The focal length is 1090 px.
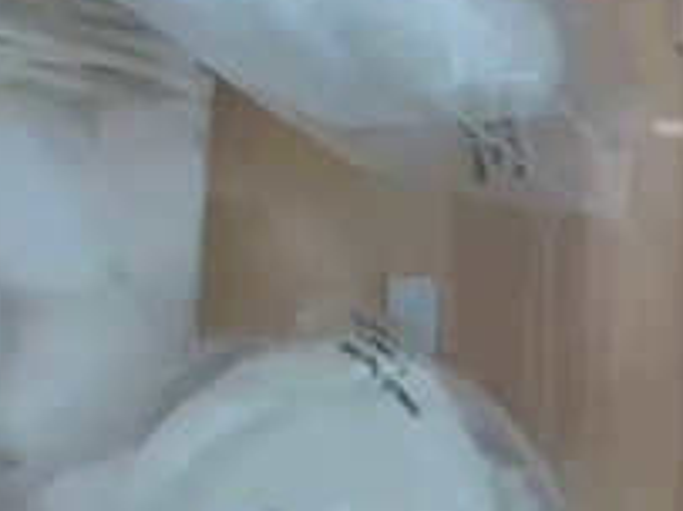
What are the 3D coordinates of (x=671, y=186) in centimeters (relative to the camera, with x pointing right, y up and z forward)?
(6.6, 1.4, 21.4)

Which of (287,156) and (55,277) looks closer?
(55,277)

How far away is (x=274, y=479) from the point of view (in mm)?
155

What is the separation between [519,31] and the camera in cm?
14.2

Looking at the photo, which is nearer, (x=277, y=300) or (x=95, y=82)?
(x=95, y=82)

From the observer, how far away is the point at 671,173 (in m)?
0.21

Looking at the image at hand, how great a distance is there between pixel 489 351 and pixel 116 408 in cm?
7.7

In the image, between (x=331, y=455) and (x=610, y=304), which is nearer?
(x=331, y=455)

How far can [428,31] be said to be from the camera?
0.14m

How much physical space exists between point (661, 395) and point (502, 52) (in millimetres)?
101

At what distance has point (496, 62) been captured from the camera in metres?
0.14

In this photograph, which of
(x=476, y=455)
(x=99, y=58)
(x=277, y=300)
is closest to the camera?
(x=99, y=58)

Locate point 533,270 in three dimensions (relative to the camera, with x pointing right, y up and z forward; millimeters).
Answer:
(37, -3, 209)

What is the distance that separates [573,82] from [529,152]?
1.3 centimetres

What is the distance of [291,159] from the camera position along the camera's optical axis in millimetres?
203

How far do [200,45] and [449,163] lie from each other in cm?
3.3

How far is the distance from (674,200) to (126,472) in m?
0.12

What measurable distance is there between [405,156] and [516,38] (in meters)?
0.02

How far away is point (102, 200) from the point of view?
15.4cm

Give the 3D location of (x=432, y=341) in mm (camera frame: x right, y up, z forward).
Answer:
(18, -16, 206)

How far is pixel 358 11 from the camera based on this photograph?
0.438 ft

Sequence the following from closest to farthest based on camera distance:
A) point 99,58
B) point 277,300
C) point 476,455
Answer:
point 99,58, point 476,455, point 277,300

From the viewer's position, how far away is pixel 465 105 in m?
0.14
